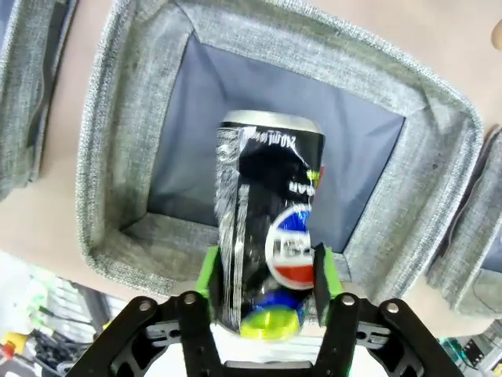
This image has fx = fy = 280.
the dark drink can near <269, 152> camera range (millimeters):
111
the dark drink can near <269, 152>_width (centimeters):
4
